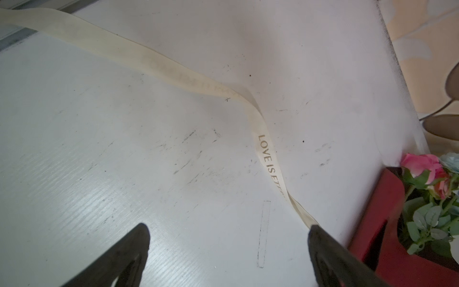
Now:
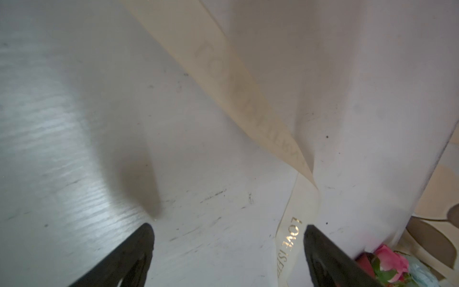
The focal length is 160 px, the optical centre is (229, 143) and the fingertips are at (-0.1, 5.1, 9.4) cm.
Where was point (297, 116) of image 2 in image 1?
[217, 70]
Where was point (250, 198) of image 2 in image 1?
[216, 133]
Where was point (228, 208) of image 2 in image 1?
[203, 143]
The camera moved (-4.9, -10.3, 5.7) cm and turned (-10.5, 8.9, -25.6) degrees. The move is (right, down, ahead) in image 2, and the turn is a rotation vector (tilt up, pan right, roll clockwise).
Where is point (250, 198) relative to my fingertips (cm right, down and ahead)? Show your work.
In image 1: (216, 133)
Lens distortion: small
With the camera's turn undone = (216, 133) rotated by (10.5, -8.9, 25.6) degrees = (203, 93)
Shift in y = 93 − 198 = -105 px
Pixels from centre = 93 − 143 = -50 px
Depth = (focal length × move down − pixels from centre × move ahead) ÷ shift = (160 × (-10.3) − (-50) × 5.7) ÷ (-105) = (-1648 − (-285)) ÷ (-105) = -1363 ÷ (-105) = 13.0 cm
Right of the camera ≈ 1.7 cm
Down from the camera ≈ 4.2 cm
Offset = (right, down, depth) − fingertips = (1.7, 4.2, 13.0) − (-0.1, 5.1, 9.4) = (1.8, -0.9, 3.6) cm
Is that point where the fingertips would close? no
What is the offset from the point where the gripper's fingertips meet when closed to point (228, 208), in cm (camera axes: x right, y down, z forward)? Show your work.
In image 1: (203, 143)
Lens distortion: small
With the camera's turn undone = (203, 143) rotated by (10.5, -8.9, 25.6) degrees = (186, 96)
Shift in y = 96 − 208 = -112 px
Pixels from centre = 96 − 143 = -47 px
Depth = (focal length × move down − pixels from centre × move ahead) ÷ shift = (160 × (-10.3) − (-47) × 5.7) ÷ (-112) = (-1648 − (-267.9)) ÷ (-112) = -1380.1 ÷ (-112) = 12.3 cm
Right of the camera ≈ -0.1 cm
Down from the camera ≈ 4.7 cm
Offset = (right, down, depth) − fingertips = (-0.1, 4.7, 12.3) − (-0.1, 5.1, 9.4) = (0.0, -0.4, 2.9) cm
Is that point where the fingertips would close? no
